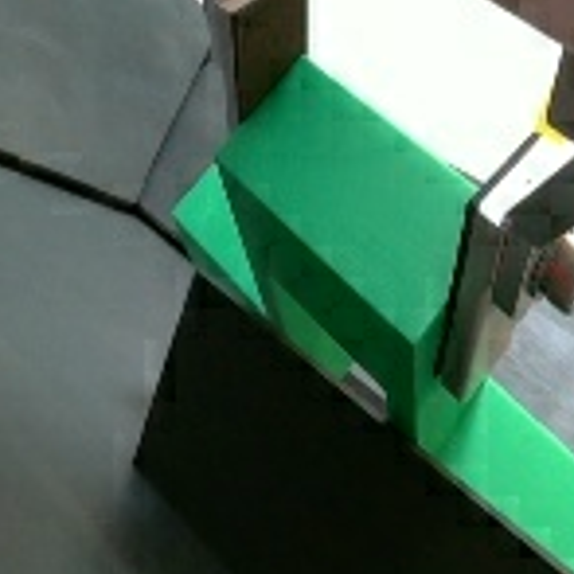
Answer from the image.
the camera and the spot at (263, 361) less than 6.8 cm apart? no
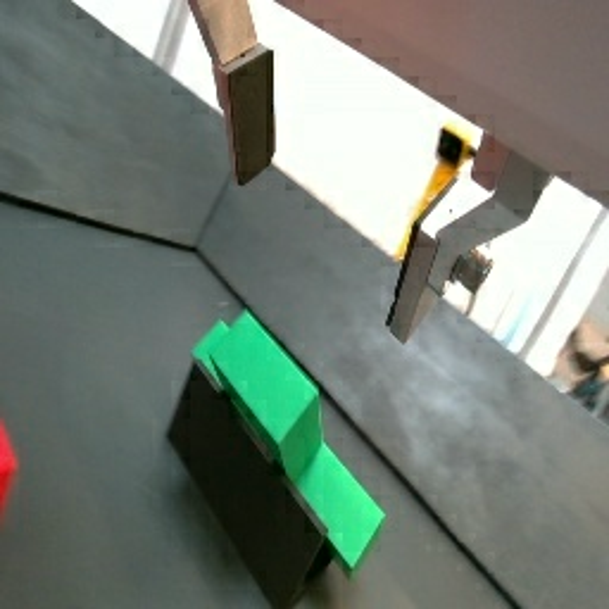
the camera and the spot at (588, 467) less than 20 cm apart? no
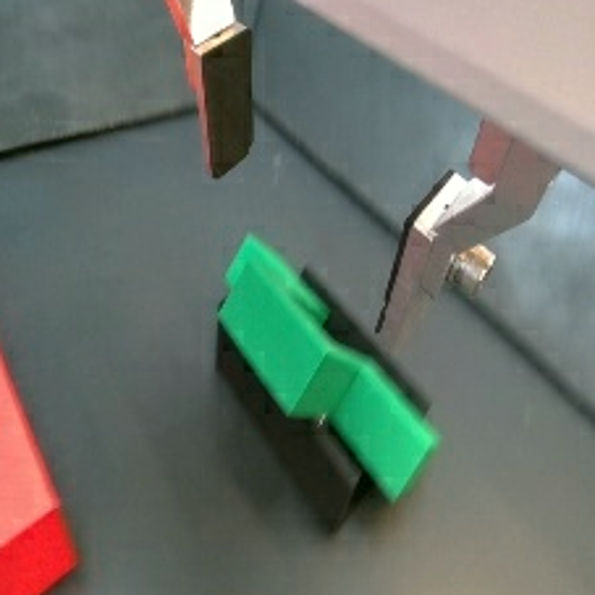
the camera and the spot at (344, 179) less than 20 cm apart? no
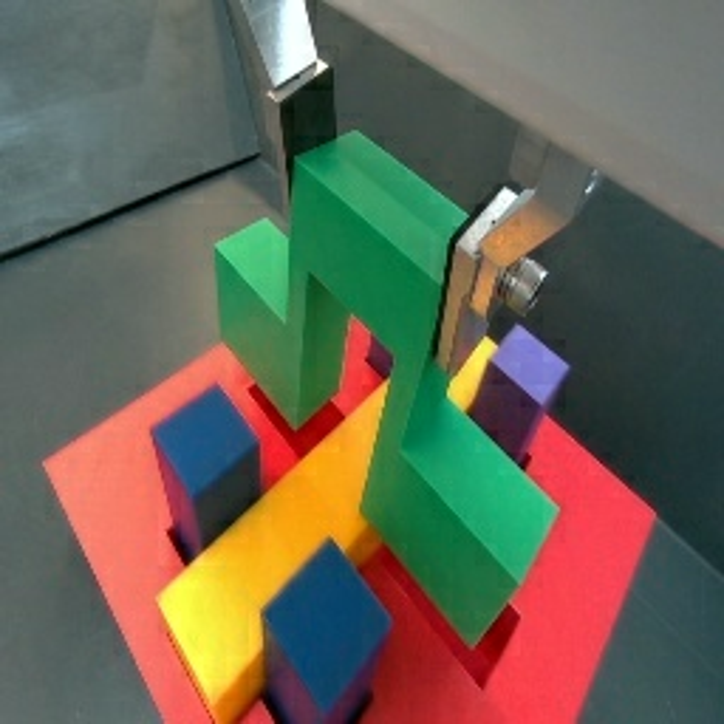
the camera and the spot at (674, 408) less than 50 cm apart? yes
